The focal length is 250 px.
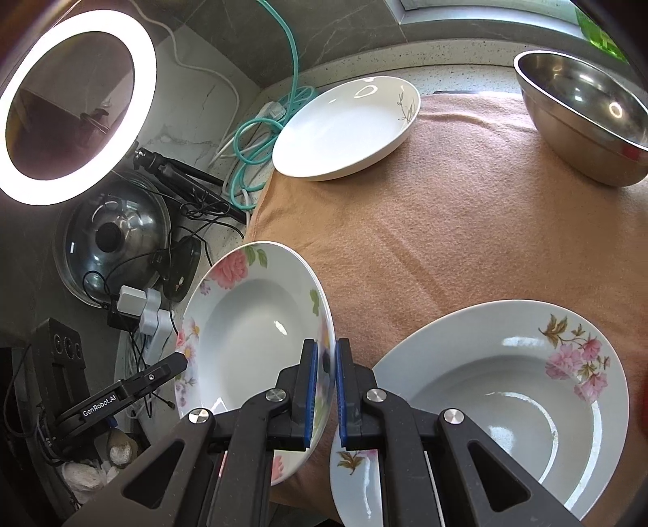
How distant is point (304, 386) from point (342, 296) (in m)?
0.116

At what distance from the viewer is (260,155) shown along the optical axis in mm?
369

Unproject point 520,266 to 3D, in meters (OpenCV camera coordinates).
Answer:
(0.129, -0.010, 0.129)

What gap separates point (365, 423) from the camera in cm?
6.9

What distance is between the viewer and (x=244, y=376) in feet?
0.598

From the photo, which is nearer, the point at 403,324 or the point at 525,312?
the point at 525,312

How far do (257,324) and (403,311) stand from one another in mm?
109

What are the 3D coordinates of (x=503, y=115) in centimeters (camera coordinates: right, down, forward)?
(17.5, -16.4, 15.8)

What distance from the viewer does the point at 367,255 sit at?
194mm

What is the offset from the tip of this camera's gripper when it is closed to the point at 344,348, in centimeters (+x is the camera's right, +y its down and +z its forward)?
(0.7, -0.7, -1.9)

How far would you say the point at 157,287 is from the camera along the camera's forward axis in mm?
455

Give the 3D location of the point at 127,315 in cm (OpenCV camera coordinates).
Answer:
(-36.7, 6.2, 35.4)

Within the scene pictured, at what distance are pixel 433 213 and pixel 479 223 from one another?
0.120 feet

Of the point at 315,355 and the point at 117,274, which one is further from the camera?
the point at 117,274

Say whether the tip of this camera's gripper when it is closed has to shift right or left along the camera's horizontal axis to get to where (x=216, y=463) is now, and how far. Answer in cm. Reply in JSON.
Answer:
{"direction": "left", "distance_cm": 3.6}

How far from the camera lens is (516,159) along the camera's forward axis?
0.143 meters

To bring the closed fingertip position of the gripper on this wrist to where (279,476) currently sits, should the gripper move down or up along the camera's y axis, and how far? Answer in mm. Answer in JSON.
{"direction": "down", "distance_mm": 79}

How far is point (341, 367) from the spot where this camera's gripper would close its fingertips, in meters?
0.034

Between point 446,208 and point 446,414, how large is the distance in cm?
15.1

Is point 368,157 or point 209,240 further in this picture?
point 209,240

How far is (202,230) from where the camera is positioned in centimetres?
43.8

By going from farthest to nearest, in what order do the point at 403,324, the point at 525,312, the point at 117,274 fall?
1. the point at 117,274
2. the point at 403,324
3. the point at 525,312

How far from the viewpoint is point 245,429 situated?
0.198 ft

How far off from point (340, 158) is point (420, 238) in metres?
0.131

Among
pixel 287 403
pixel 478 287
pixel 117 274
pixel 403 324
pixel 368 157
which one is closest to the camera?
pixel 287 403

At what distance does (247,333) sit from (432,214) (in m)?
0.173

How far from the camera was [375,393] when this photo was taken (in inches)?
3.08
